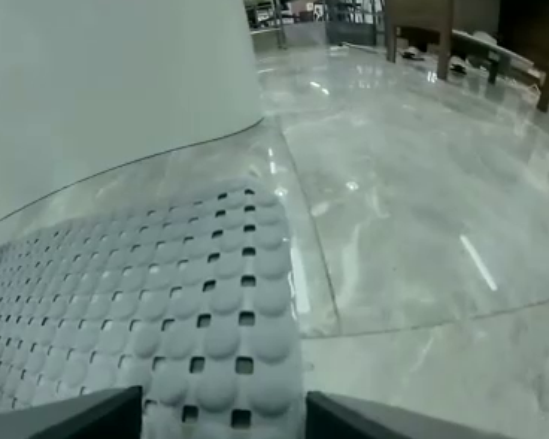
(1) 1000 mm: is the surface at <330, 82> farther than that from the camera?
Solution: no
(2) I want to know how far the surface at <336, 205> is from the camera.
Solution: approximately 221 mm
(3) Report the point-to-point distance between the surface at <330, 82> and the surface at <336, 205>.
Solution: approximately 592 mm
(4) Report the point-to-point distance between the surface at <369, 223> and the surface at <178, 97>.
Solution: approximately 317 mm
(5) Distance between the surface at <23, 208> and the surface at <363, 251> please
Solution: approximately 727 mm
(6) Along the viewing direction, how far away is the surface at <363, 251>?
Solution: approximately 177 mm
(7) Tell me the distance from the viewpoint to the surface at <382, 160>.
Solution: approximately 283 mm
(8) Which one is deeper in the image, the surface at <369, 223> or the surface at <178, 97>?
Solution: the surface at <178, 97>
